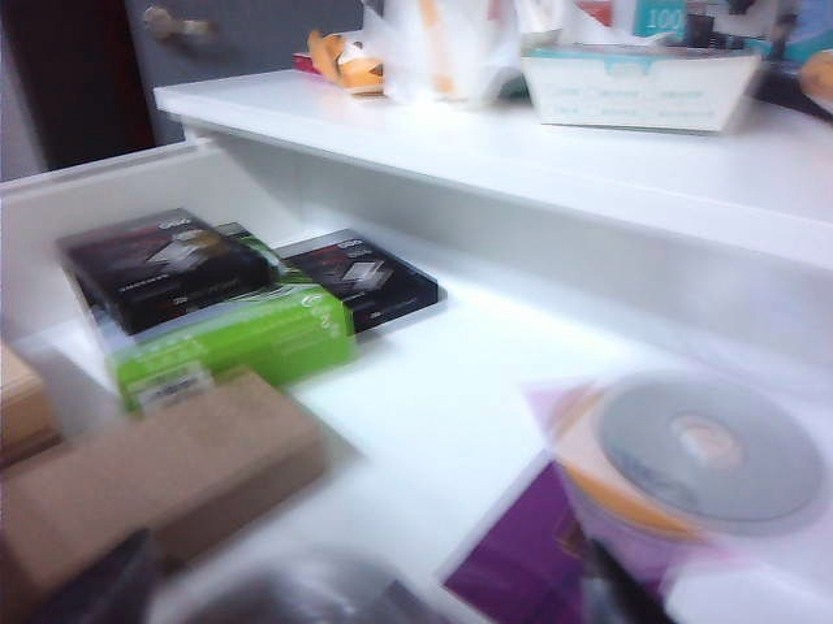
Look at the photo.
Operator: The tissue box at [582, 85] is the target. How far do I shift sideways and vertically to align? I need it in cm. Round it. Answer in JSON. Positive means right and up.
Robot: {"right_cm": 10, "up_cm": 1}
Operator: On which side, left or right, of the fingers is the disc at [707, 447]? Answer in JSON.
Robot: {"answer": "right"}
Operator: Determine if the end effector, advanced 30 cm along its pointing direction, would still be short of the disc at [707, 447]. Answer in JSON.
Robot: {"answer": false}
